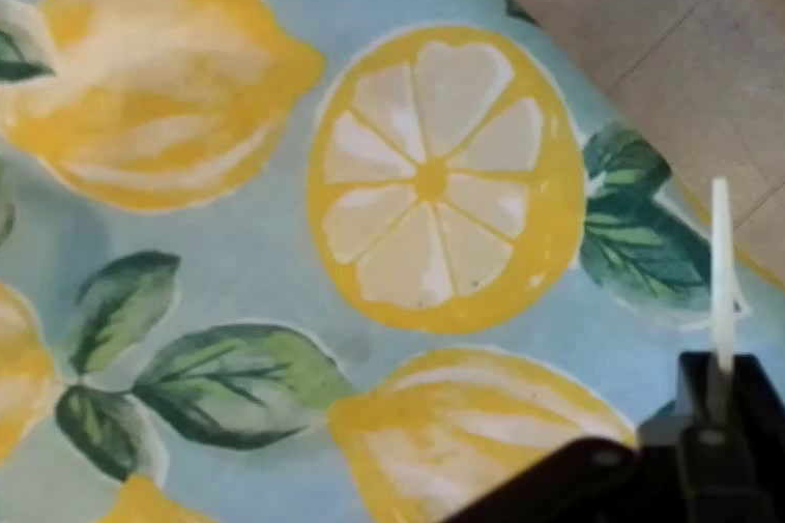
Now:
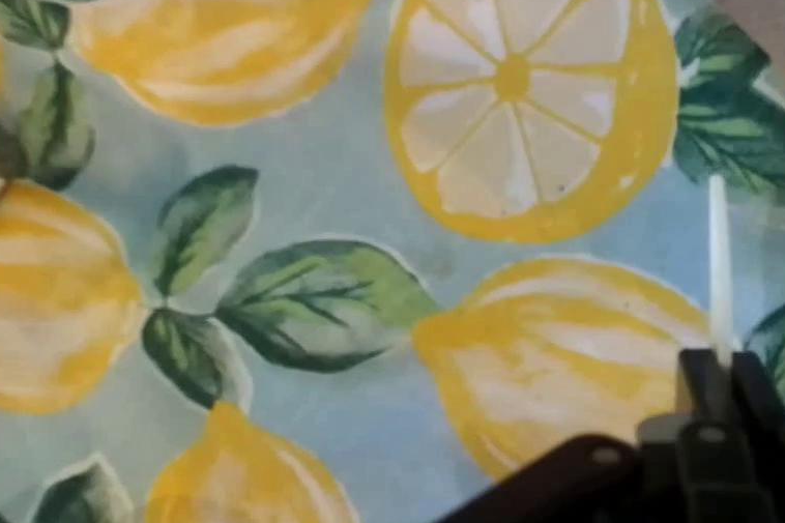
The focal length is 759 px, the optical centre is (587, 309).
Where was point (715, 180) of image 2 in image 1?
[617, 283]
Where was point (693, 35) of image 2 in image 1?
[600, 150]
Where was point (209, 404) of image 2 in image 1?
[123, 477]
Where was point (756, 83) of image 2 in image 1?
[657, 196]
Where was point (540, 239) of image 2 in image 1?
[453, 330]
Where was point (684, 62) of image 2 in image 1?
[591, 174]
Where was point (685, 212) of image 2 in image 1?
[589, 312]
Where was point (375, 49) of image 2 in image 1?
[300, 147]
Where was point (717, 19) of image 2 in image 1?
[623, 135]
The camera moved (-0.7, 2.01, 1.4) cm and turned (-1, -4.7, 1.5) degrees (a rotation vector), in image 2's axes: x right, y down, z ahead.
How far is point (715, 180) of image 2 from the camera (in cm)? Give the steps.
Same point in image 1: (617, 283)
Lens distortion: small
Corrected for the turn = (617, 283) rotated by (1, 4.7, -1.5) degrees = (679, 268)
Shift in y = 268 - 180 = 88 px
Pixels from centre = 268 - 309 = -41 px
Depth = (focal length * move down - pixels from centre * move ahead) / shift = (759 * 2.01 - (-41) * 1.4) / 88 = (1525.59 - (-57.4)) / 88 = 1582.99 / 88 = 18.0 cm
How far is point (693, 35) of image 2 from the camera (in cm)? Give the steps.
Same point in image 1: (600, 150)
Lens distortion: small
Corrected for the turn = (600, 150) rotated by (1, 4.7, -1.5) degrees = (658, 134)
Shift in y = 134 - 35 = 99 px
Pixels from centre = 134 - 309 = -175 px
Depth = (focal length * move down - pixels from centre * move ahead) / shift = (759 * 2.01 - (-175) * 1.4) / 99 = (1525.59 - (-245)) / 99 = 1770.59 / 99 = 17.9 cm
